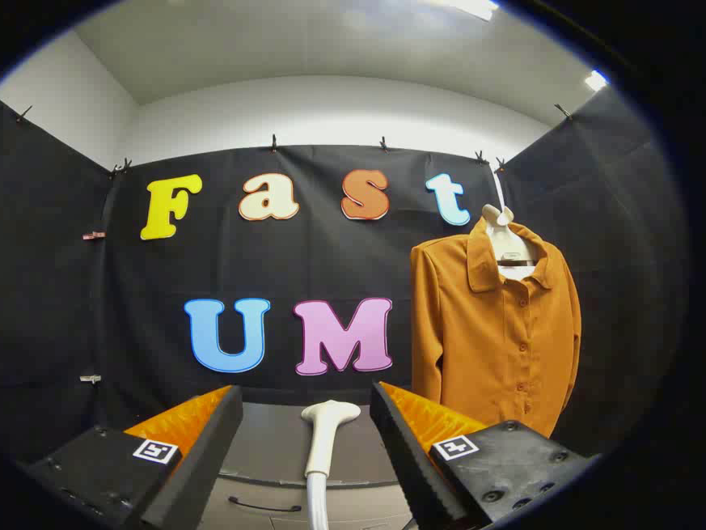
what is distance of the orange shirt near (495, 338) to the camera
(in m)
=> Somewhere near 0.424 metres.
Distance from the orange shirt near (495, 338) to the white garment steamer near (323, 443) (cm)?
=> I'd say 36.0 centimetres.
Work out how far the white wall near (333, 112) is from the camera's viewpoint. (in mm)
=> Somewhere near 1201 millimetres.
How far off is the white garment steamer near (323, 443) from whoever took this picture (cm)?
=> 32.2 centimetres from the camera.
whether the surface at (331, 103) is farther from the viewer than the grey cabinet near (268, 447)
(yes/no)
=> yes
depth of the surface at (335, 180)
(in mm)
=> The camera is 1052 millimetres from the surface at (335, 180).
